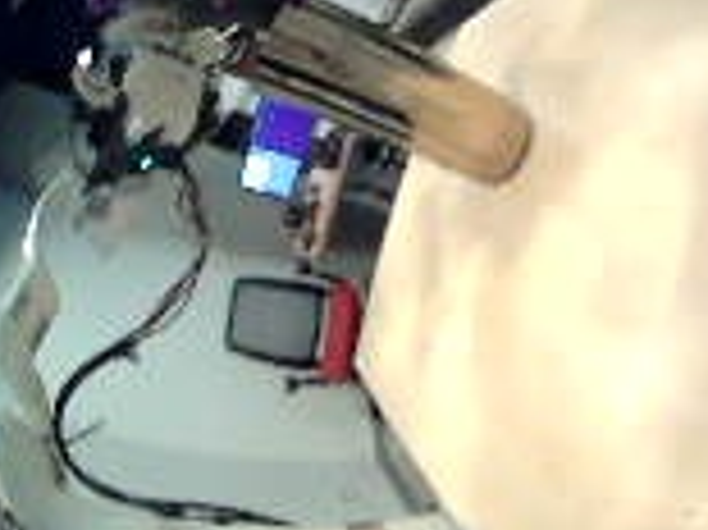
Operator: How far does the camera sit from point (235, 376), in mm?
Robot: 2098
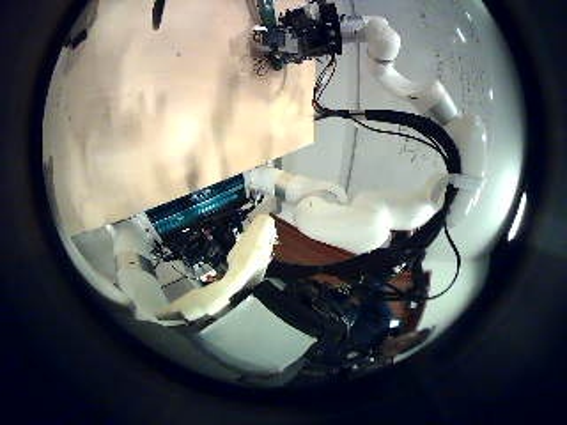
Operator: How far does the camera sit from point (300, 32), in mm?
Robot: 272
